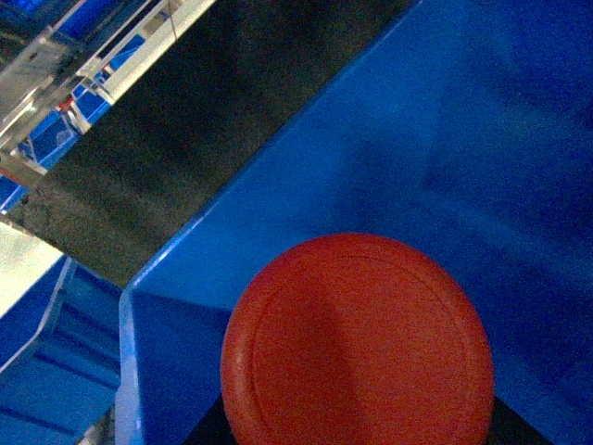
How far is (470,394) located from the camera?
61 mm

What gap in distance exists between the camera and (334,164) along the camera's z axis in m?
0.339

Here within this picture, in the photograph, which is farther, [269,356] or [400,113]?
[400,113]

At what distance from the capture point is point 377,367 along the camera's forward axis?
0.062 meters

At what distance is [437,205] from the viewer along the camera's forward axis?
1.285ft

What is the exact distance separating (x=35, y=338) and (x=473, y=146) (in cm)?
61.2

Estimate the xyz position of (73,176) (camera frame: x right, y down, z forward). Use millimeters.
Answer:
(-189, -44, 304)

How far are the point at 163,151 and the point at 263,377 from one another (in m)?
0.299

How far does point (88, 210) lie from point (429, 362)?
33.1 cm

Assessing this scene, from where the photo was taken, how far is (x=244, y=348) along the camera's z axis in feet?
0.199

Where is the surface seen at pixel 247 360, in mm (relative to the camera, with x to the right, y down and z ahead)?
(-10, 22, 62)

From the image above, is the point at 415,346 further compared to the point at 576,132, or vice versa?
the point at 576,132

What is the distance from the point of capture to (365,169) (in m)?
0.359

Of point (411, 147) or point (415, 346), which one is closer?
point (415, 346)

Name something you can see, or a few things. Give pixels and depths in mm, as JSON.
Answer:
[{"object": "red button", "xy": [357, 338], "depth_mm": 64}]

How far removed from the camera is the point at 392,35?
1.018ft

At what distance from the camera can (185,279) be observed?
320 mm
